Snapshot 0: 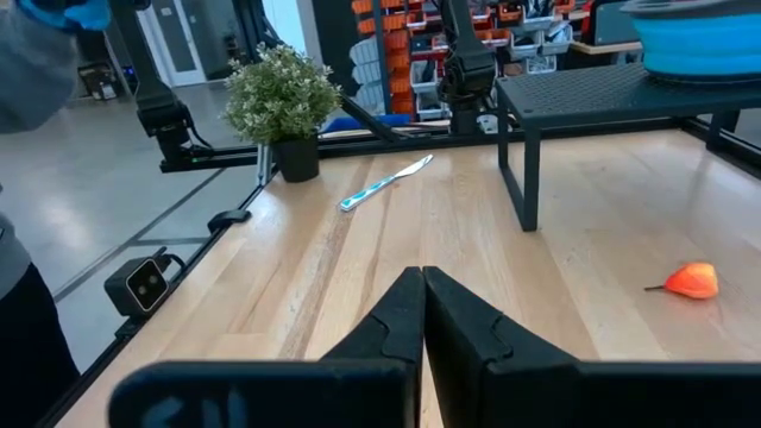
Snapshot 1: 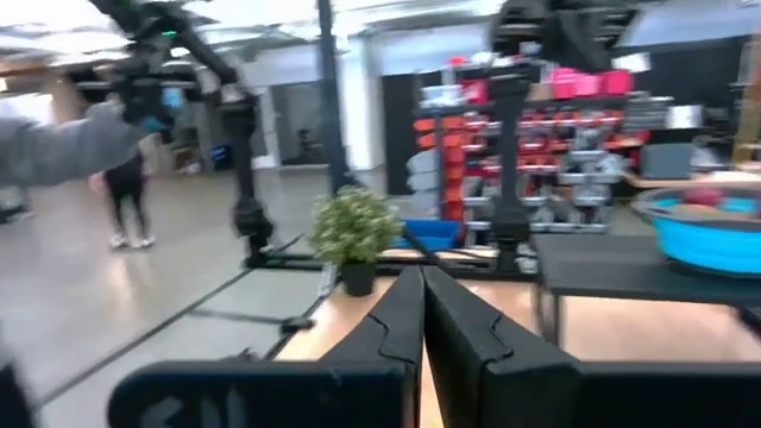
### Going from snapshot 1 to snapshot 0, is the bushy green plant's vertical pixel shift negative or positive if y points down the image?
Negative.

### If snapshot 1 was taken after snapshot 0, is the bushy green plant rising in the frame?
No.

